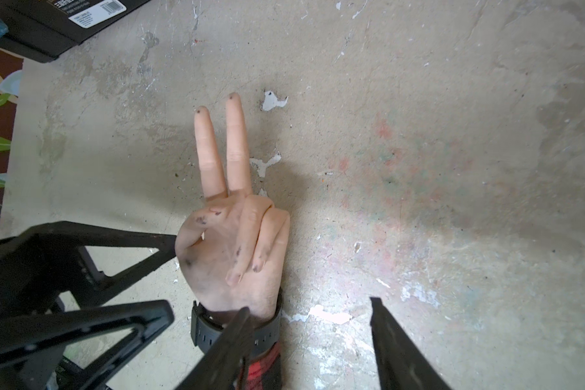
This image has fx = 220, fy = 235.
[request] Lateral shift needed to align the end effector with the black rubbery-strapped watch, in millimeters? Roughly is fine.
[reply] left 81 mm
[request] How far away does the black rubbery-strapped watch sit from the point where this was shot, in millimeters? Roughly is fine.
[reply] approx. 169 mm
